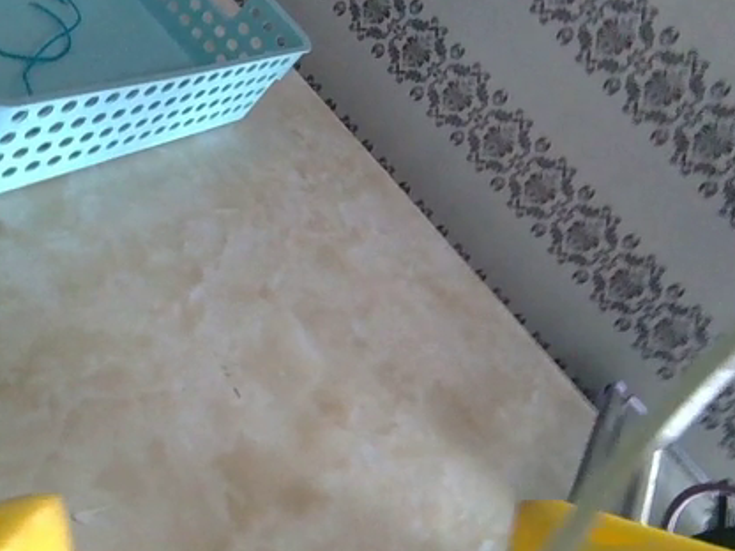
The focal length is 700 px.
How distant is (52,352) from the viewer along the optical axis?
1.044 ft

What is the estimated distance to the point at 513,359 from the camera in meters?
0.61

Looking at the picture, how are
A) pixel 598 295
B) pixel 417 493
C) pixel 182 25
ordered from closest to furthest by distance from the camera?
pixel 417 493 < pixel 182 25 < pixel 598 295

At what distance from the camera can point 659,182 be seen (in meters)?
0.64

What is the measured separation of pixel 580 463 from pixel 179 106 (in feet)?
1.36

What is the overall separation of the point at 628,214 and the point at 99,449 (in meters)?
0.52

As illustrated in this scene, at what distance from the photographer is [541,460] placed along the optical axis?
0.54 metres

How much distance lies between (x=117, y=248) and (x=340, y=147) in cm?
28.9

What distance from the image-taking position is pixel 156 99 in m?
0.39

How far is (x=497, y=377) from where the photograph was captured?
57.4 cm

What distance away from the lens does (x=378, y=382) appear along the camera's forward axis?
0.47 m

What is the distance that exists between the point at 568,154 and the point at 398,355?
283mm

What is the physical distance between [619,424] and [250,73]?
45.7cm

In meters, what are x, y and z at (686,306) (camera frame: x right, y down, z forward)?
(0.286, 0.028, 0.663)

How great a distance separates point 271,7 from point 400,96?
0.23m

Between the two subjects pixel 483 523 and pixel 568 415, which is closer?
pixel 483 523

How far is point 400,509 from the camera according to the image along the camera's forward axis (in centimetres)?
41.4

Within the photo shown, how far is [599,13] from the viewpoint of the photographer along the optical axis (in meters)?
0.61

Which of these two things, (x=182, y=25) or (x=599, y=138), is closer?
(x=182, y=25)

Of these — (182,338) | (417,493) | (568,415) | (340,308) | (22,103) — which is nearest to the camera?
(22,103)

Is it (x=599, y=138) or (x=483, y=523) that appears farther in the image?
(x=599, y=138)

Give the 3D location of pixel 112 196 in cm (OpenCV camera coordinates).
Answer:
(-15.3, -4.7, 40.4)

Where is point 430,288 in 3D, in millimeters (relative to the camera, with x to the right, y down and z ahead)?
(51, 11, 586)
